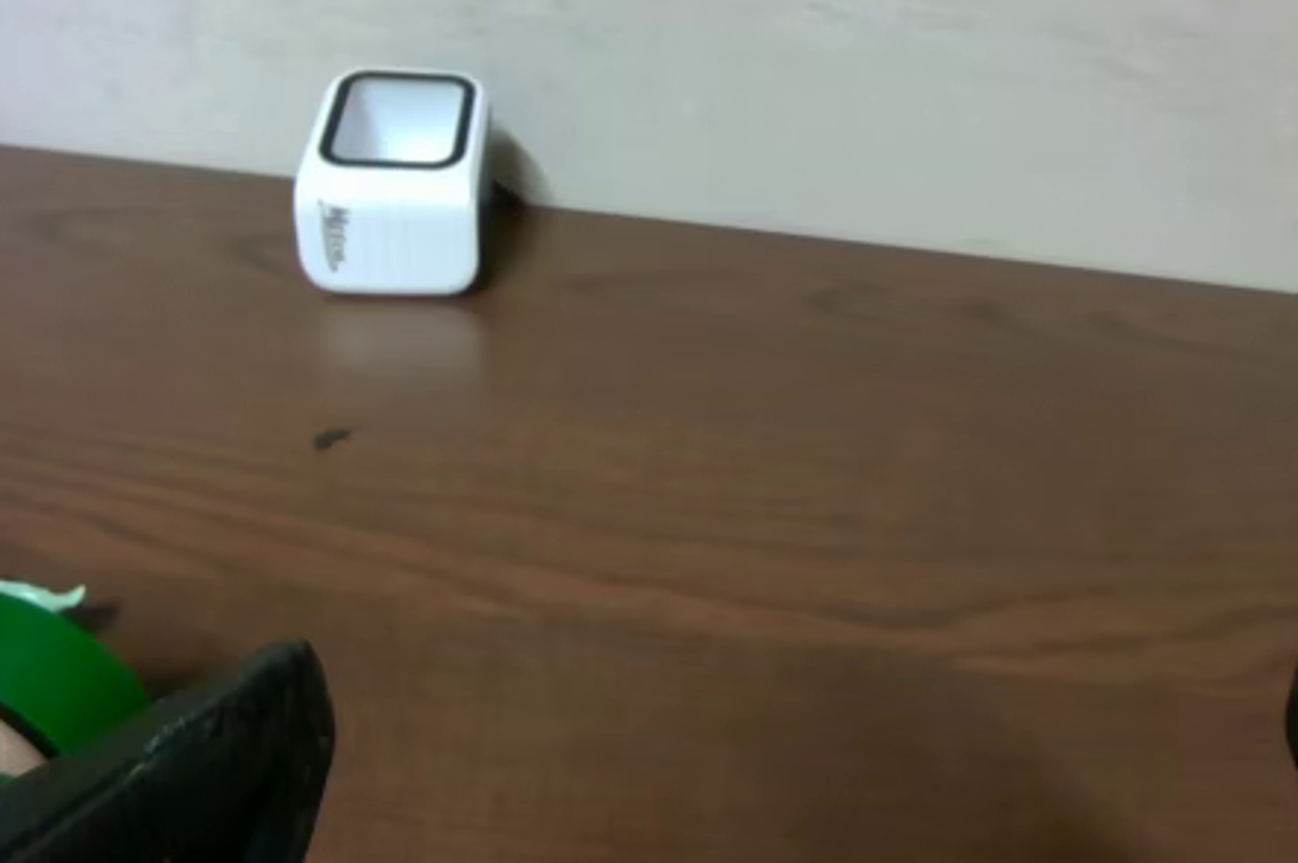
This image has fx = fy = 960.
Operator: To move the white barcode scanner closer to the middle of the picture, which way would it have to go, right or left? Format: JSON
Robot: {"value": "right"}
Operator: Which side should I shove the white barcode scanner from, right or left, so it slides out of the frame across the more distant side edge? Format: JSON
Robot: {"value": "left"}
